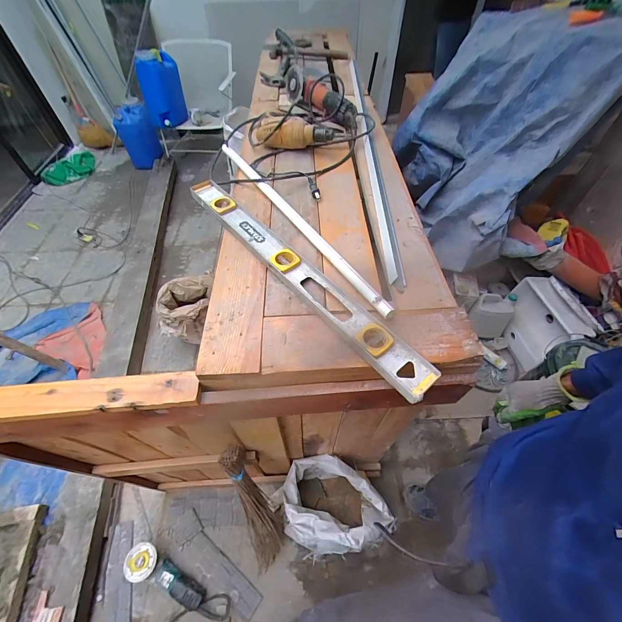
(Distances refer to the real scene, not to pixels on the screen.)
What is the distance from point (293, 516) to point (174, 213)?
201.5cm

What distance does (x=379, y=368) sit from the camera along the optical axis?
1.366 feet

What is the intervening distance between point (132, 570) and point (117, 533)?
159 millimetres

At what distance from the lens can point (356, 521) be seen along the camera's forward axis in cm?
98.6

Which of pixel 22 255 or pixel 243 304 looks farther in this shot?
pixel 22 255

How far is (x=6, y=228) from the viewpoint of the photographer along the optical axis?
197.3cm

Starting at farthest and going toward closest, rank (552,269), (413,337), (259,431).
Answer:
(552,269)
(259,431)
(413,337)

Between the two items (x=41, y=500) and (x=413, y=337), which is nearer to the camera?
(x=413, y=337)

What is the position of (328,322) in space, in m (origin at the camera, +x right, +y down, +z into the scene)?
(0.028, 0.018, 0.466)

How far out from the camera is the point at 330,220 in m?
0.614

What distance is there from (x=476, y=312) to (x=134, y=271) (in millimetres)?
1769

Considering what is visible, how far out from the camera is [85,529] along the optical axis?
100.1 centimetres

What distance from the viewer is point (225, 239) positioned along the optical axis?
0.589 meters

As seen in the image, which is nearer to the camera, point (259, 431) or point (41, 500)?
point (259, 431)

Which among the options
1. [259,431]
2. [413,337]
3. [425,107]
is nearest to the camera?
[413,337]

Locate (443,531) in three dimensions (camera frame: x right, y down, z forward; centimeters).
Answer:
(45.3, 75.6, 103.9)

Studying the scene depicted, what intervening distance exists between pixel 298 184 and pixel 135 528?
128.4cm

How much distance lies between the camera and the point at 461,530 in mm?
485

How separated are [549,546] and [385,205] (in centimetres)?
57.7

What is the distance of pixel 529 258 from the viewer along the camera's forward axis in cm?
134.2

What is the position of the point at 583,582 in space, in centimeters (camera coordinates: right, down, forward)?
(21.9, 21.8, 24.4)

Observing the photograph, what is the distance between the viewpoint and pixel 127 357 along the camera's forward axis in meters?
1.415

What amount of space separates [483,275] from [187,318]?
1.520m
